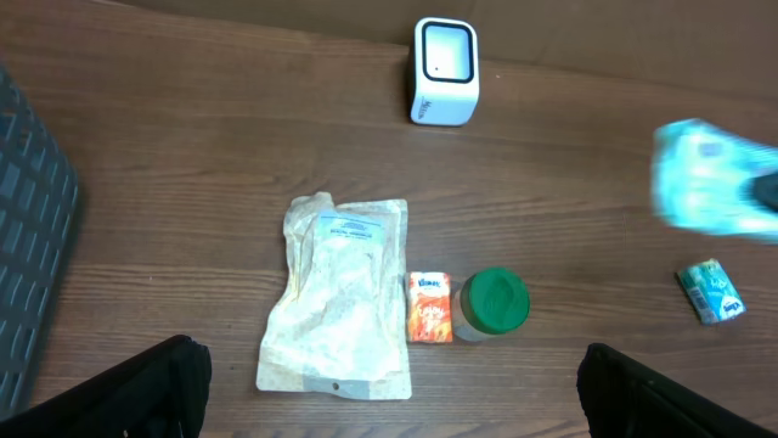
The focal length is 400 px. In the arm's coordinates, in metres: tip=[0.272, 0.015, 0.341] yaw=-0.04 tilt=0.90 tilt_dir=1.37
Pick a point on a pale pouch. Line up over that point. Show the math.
Pale pouch: pixel (333, 351)
Where the gripper would land: (321, 389)
Error right in the image ≈ 0.010 m
Error up in the image ≈ 0.036 m
Image right, in the arm's axes = (cos(yaw), sin(yaw)) = (cos(-0.04), sin(-0.04)) = (0.999, -0.040)
Image up, in the arm's axes = (-sin(yaw), cos(yaw)) = (0.040, 0.999)
Move = error right × image right + error up × image up = 0.010 × (0.999, -0.040) + 0.036 × (0.040, 0.999) = (0.011, 0.036) m
New position = tip + move = (0.272, 0.015) + (0.011, 0.036) = (0.283, 0.051) m
Length of the move = √(0.011² + 0.036²) = 0.038 m
Lined up before the move (within 0.02 m)? 0.038 ≥ 0.02, so no
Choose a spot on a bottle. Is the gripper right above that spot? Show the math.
Bottle: pixel (490, 303)
Where the gripper would land: (321, 389)
Error right in the image ≈ 0.157 m
Error up in the image ≈ 0.079 m
Image right, in the arm's axes = (cos(yaw), sin(yaw)) = (cos(-0.04), sin(-0.04)) = (0.999, -0.040)
Image up, in the arm's axes = (-sin(yaw), cos(yaw)) = (0.040, 0.999)
Move = error right × image right + error up × image up = 0.157 × (0.999, -0.040) + 0.079 × (0.040, 0.999) = (0.160, 0.073) m
New position = tip + move = (0.272, 0.015) + (0.160, 0.073) = (0.432, 0.088) m
Length of the move = √(0.160² + 0.073²) = 0.176 m
Lined up (within 0.02 m)? 0.176 ≥ 0.02, so no
